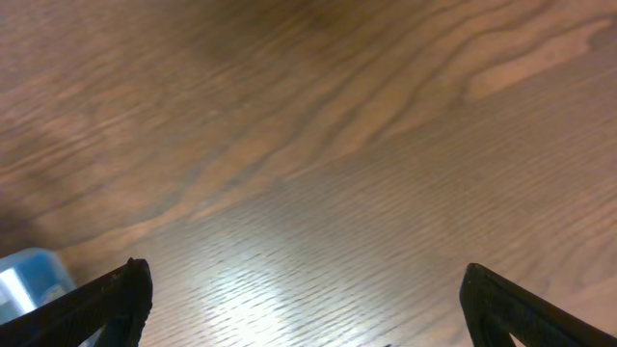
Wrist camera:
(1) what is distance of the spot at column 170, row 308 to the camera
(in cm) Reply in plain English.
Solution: The camera is separated from the spot at column 170, row 308 by 23.6 cm.
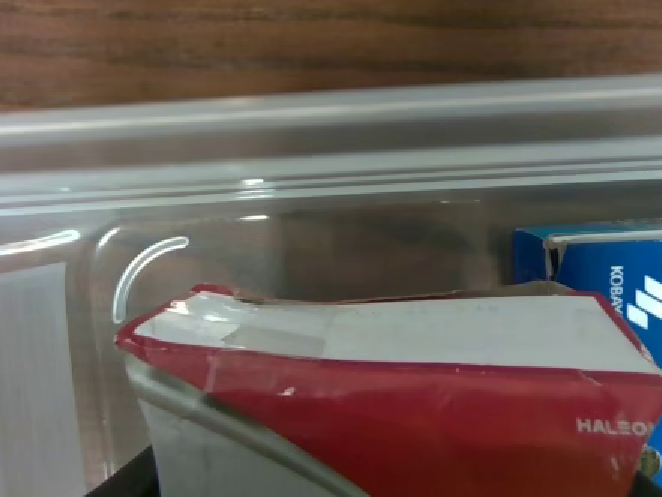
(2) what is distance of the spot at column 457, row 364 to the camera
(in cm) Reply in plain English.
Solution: The camera is separated from the spot at column 457, row 364 by 5.9 cm.
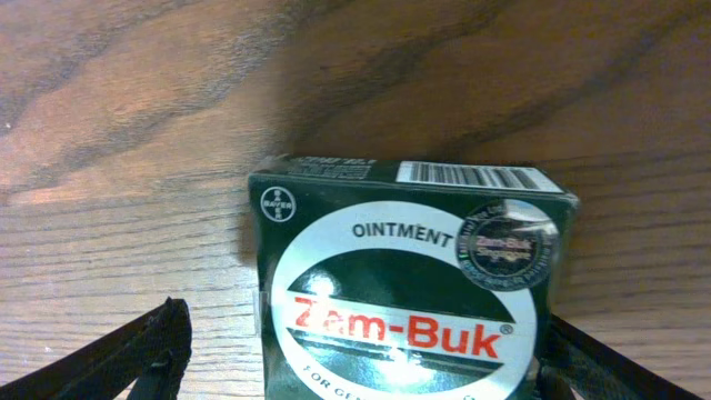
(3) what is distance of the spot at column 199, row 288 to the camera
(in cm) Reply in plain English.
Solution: The camera is separated from the spot at column 199, row 288 by 11.9 cm.
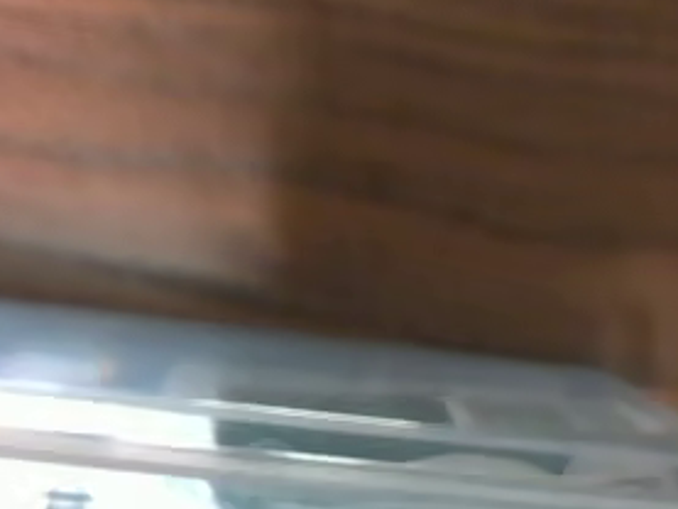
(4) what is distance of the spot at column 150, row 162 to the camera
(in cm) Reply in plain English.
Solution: The camera is separated from the spot at column 150, row 162 by 14.9 cm.
